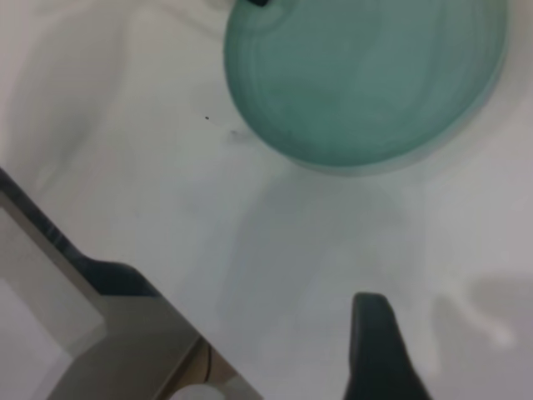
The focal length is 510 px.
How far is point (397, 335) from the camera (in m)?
0.103
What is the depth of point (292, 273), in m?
0.367
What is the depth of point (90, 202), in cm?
45.5
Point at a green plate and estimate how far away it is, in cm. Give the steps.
Location: (367, 75)
Edge pixels: (228, 87), (493, 87)
Apparent span = 493 - 228 = 265 px
True span ≈ 18.7 cm
Depth = focal length × true span / apparent span = 510 × 18.7 / 265 = 36.0 cm
